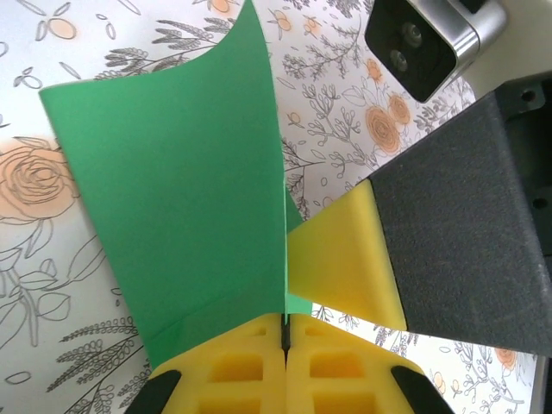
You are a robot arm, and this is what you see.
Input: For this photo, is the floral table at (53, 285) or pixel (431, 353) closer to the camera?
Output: the floral table at (53, 285)
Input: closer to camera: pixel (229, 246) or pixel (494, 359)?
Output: pixel (229, 246)
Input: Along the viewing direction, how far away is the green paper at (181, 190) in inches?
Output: 5.4 in
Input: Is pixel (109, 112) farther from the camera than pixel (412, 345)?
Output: no
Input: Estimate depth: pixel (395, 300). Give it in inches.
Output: 3.0 in
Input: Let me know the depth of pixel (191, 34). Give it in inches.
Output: 6.7 in
